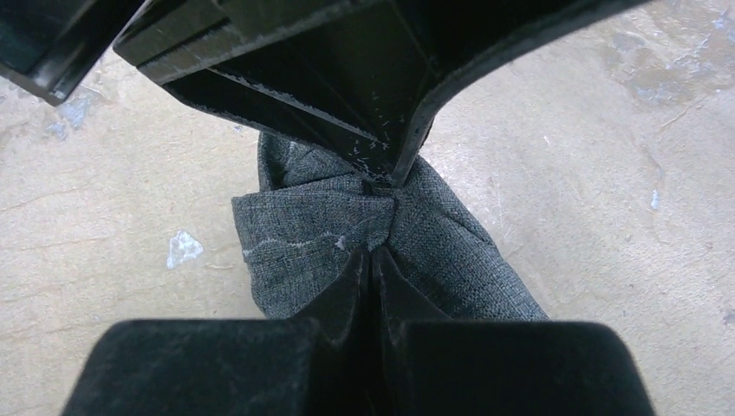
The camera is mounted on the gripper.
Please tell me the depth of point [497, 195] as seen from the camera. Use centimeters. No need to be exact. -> I'd say 17 centimeters.
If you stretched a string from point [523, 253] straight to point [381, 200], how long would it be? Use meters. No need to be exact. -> Around 0.07 meters, point to point.
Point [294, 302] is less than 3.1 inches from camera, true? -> no
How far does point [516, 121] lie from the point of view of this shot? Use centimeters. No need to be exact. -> The depth is 18 centimeters.
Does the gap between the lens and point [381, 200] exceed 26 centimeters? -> no
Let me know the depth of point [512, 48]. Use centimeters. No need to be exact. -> Around 4 centimeters.
